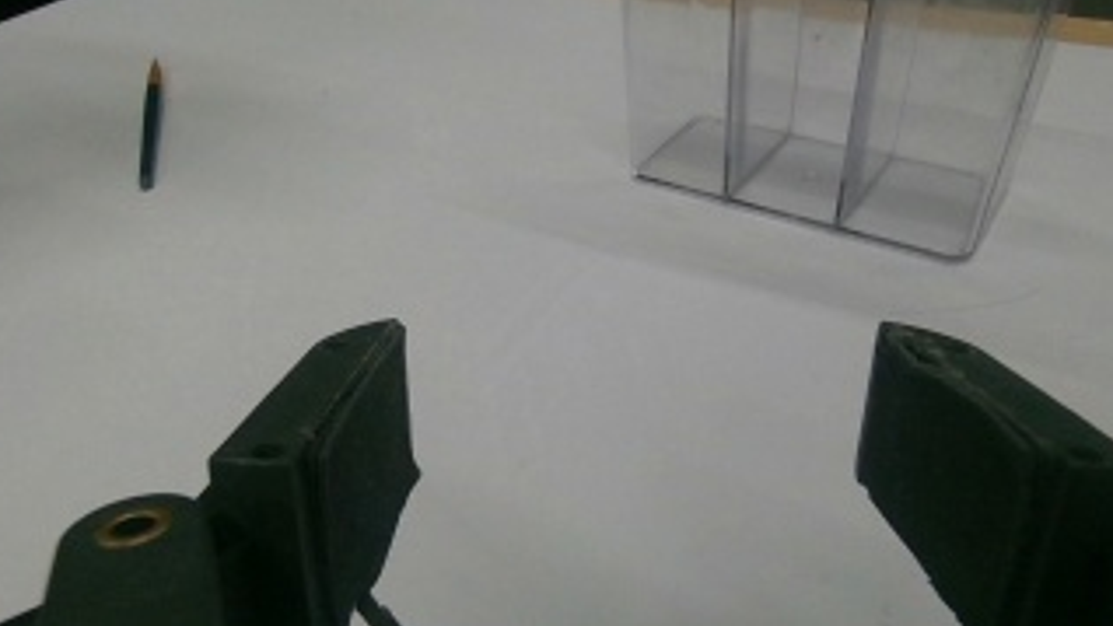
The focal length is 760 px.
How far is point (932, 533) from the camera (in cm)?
8.8
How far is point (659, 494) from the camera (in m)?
0.188
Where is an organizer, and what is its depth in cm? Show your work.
Pixel: (838, 57)
Edge pixels: (631, 97), (1034, 97)
Span in pixels = 1034 - 631 = 403 px
Actual span: about 12.6 cm
Depth = focal length * actual span / span in pixels = 760 * 12.6 / 403 = 23.8 cm
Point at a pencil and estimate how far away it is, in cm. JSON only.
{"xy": [159, 78], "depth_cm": 41.3}
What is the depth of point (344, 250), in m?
0.280
